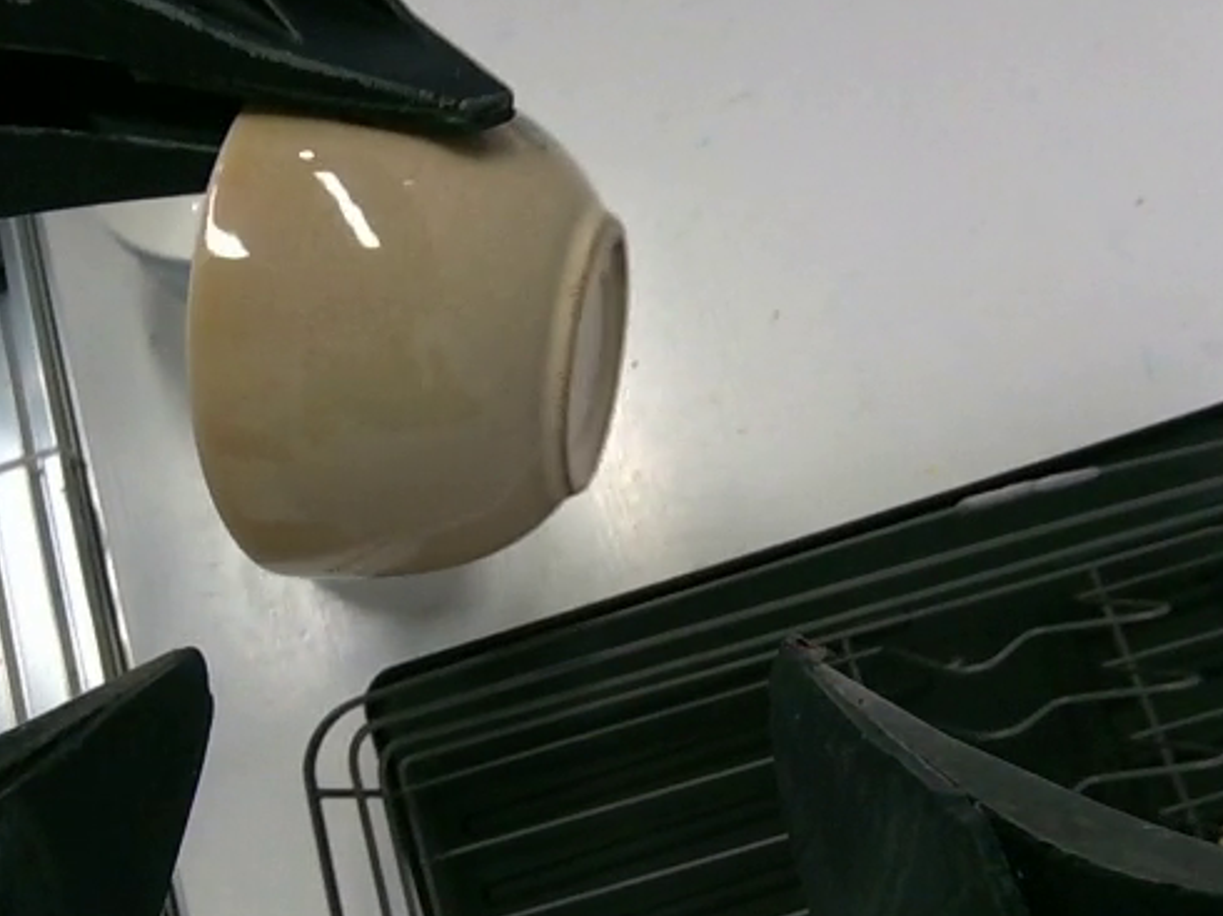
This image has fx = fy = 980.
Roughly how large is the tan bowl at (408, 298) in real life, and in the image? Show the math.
Actual span ≈ 8.1 cm
Edges: (399, 572), (411, 136)
Span in pixels = √((411 − 399)² + (572 − 136)²) = 436 px
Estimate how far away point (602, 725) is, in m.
0.42
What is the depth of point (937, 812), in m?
0.09
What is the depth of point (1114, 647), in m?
0.40
